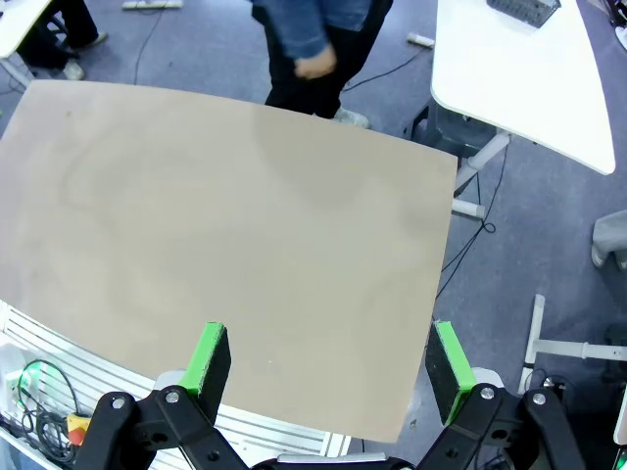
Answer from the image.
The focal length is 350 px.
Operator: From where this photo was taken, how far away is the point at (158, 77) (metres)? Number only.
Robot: 1.72
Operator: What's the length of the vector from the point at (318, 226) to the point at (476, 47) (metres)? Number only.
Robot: 0.66
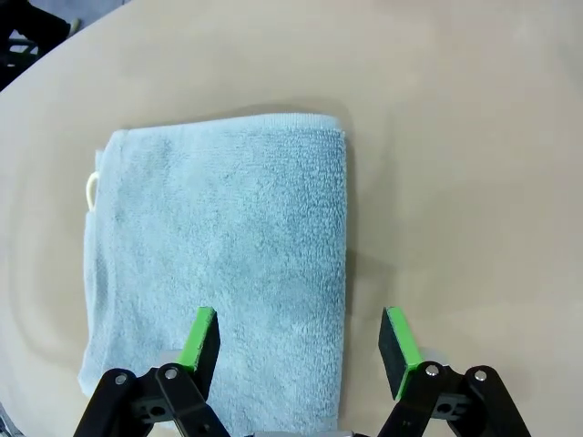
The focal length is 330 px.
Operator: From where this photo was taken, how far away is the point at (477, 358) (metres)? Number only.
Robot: 0.15
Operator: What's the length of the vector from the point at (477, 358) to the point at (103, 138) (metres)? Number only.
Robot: 0.28
